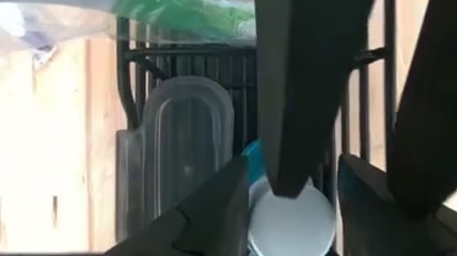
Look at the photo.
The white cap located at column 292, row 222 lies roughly 0.6 inches from the fingertips.
